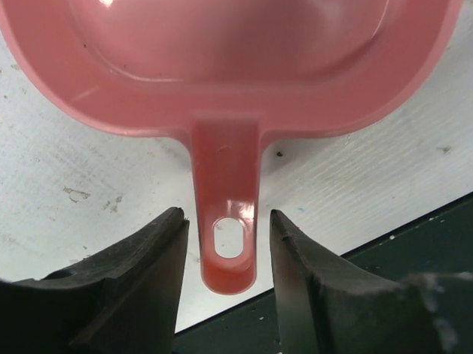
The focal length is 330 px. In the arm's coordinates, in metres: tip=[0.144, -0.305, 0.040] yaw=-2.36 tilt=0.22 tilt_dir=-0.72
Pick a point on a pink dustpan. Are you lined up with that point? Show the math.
Pink dustpan: pixel (226, 71)
Spot straight below the gripper: (225, 214)
Offset right in the image ~ 0.000 m
Offset up in the image ~ 0.058 m
Image right, in the arm's axes = (cos(yaw), sin(yaw)) = (cos(-2.36), sin(-2.36)) = (-0.710, -0.704)
Image up, in the arm's axes = (-sin(yaw), cos(yaw)) = (0.704, -0.710)
Move = offset right * image right + offset up * image up = 0.000 * (-0.710, -0.704) + 0.058 * (0.704, -0.710) = (0.041, -0.041) m
New position = tip + move = (0.144, -0.305) + (0.041, -0.041) = (0.185, -0.346) m
Distance to move = sqrt(0.041**2 + (-0.041)**2) = 0.058 m
Lined up (within 0.02 m)? 0.058 >= 0.02, so no
